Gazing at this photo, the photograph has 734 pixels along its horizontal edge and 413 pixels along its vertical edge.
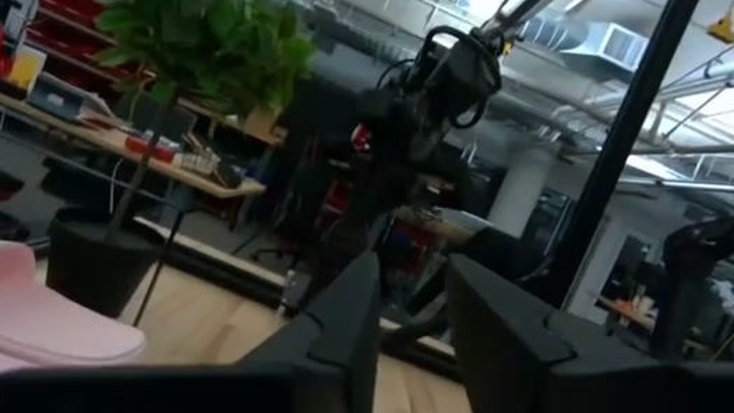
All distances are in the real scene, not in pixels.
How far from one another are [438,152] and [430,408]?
420 mm

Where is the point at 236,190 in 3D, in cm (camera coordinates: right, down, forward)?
(-62.0, -7.7, 215.6)

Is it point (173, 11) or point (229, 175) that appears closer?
point (173, 11)

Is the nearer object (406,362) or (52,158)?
(406,362)

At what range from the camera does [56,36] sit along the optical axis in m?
3.21

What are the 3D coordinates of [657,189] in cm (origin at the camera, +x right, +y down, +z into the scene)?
(305.3, -18.4, 466.1)

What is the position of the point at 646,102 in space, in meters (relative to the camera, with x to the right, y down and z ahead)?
(0.463, -0.172, 0.734)

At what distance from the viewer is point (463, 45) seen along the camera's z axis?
45.3cm

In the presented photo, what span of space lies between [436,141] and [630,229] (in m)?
5.04

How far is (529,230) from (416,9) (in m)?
2.55

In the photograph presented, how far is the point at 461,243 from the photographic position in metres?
2.50

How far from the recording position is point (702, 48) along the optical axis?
3097 millimetres

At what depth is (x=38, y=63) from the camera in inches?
85.91

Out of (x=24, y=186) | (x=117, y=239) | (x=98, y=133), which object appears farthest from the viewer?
(x=24, y=186)

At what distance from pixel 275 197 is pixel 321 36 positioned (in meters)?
1.77

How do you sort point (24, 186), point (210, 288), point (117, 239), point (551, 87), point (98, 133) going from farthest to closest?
point (551, 87)
point (24, 186)
point (98, 133)
point (210, 288)
point (117, 239)

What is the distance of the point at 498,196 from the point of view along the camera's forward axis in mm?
4901

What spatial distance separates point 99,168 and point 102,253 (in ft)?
7.32

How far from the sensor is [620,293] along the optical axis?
15.342 feet

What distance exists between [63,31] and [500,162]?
4.08m

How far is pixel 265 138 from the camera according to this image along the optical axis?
4.66m

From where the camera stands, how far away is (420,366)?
31.59 inches

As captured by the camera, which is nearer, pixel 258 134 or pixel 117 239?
pixel 117 239
